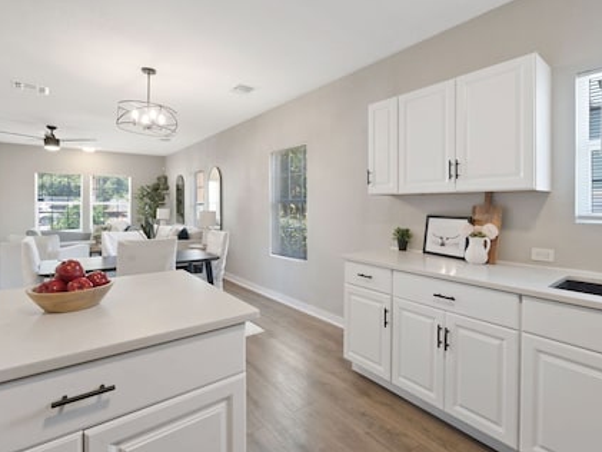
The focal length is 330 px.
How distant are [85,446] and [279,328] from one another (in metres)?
2.76

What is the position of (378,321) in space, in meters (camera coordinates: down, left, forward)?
(0.66, -0.56, 2.36)

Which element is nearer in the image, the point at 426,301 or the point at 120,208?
the point at 426,301

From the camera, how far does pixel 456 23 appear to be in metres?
2.39

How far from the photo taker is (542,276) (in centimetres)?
175

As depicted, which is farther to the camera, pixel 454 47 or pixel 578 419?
pixel 454 47

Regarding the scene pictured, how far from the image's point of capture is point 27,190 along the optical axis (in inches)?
323

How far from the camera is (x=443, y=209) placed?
2561 mm

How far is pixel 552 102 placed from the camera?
1.90 metres

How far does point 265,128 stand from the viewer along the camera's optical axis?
4.91m

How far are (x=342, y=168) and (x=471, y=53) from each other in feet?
5.22

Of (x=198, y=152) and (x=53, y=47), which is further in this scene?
(x=198, y=152)

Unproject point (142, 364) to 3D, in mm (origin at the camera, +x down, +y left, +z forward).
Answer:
(388, 443, 1026)

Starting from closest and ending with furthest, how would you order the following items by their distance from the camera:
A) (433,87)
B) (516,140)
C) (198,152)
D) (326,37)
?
(516,140)
(433,87)
(326,37)
(198,152)

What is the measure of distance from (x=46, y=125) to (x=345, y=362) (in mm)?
6369

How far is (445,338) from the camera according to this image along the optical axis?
1912 millimetres

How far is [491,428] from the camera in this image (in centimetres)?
170

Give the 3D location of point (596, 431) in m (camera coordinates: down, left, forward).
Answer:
(0.86, -1.25, 1.34)

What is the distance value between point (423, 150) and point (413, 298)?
1.06 metres

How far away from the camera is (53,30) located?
2753 millimetres

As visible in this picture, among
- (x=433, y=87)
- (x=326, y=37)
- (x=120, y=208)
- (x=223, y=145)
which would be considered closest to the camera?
(x=433, y=87)

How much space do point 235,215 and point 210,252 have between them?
54.7 inches

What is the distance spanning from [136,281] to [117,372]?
0.81m
